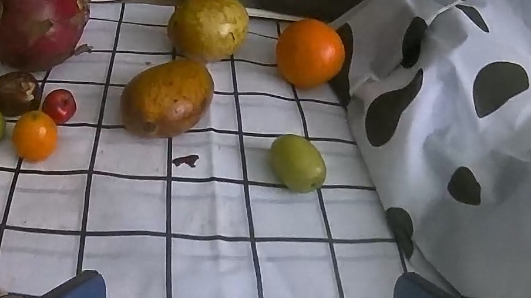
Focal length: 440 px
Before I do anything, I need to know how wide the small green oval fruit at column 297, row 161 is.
About 3.8cm.
